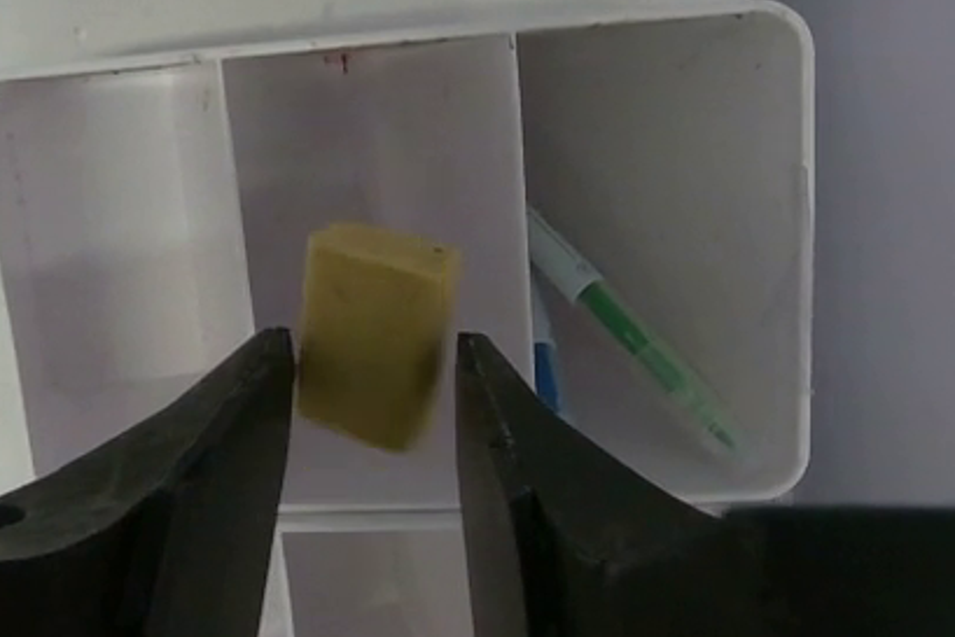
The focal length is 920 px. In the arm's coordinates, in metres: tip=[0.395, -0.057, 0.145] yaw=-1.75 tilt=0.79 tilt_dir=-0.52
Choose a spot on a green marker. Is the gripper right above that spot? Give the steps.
Green marker: pixel (563, 267)
Going straight down, the gripper lands at: (369, 353)
Offset right in the picture ~ 0.059 m
Offset up in the picture ~ 0.005 m
Picture right, in the arm's axes = (cos(yaw), sin(yaw)) = (cos(-1.75), sin(-1.75)) = (-0.178, -0.984)
Picture up, in the arm's axes = (-sin(yaw), cos(yaw)) = (0.984, -0.178)
Move = offset right * picture right + offset up * picture up = 0.059 * (-0.178, -0.984) + 0.005 * (0.984, -0.178) = (-0.006, -0.059) m
New position = tip + move = (0.395, -0.057) + (-0.006, -0.059) = (0.389, -0.116) m
Distance to move = sqrt((-0.006)**2 + (-0.059)**2) = 0.059 m
Lined up (within 0.02 m)? 0.059 >= 0.02, so no
